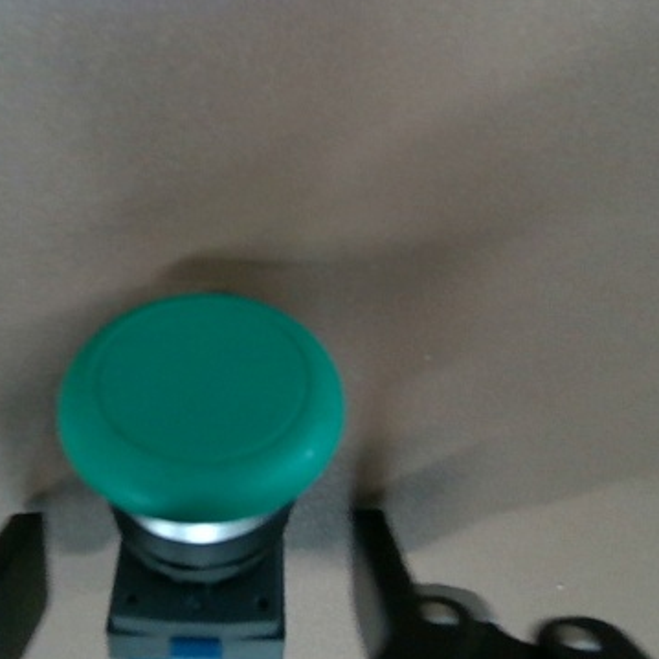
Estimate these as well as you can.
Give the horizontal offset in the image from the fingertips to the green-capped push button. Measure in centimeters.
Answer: right 0.5
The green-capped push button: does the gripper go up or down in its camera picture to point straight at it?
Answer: up
